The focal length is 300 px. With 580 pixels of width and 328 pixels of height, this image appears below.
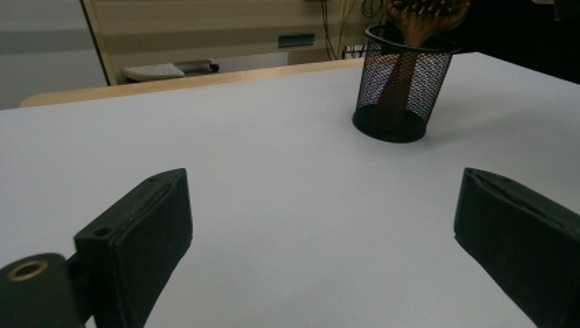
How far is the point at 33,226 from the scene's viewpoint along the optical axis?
0.199m

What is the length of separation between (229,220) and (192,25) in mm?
1334

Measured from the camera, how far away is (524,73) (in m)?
0.538

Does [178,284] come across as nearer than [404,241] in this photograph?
Yes

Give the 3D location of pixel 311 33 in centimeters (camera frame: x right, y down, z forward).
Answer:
(11.8, -69.2, 157.4)

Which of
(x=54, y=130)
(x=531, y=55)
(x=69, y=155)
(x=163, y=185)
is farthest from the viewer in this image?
(x=531, y=55)

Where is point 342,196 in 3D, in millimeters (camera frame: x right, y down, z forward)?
(43, 27, 240)

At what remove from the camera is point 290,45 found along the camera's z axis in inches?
61.84

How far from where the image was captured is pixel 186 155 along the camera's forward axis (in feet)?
0.902

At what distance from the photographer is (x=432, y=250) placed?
0.200 meters

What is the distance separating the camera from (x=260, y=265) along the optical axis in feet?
0.604

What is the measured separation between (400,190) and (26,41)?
4.542 feet

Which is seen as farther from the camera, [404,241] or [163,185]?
[404,241]

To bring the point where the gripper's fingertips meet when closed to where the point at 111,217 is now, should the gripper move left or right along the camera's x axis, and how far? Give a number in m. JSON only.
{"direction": "left", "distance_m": 0.050}

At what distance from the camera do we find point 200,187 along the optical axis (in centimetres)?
24.0

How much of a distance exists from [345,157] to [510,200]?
21.5cm

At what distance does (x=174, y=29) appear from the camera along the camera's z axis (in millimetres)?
1286

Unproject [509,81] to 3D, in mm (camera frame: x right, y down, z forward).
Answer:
(372, -138, 495)

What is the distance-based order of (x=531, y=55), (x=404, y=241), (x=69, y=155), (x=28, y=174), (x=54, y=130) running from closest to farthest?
(x=404, y=241) → (x=28, y=174) → (x=69, y=155) → (x=54, y=130) → (x=531, y=55)

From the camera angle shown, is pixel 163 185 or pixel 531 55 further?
pixel 531 55

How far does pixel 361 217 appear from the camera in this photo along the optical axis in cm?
22.1

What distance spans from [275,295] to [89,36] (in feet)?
4.450

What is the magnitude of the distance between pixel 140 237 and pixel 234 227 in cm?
14.5

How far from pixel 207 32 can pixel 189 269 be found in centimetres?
138.7

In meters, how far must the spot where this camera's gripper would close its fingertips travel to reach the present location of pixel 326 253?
0.098

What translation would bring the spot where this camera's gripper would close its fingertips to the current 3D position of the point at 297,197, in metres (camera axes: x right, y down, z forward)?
(-0.004, 0.021, 0.124)

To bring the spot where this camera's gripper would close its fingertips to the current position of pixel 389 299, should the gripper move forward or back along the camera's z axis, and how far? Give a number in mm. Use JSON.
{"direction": "forward", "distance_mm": 58}
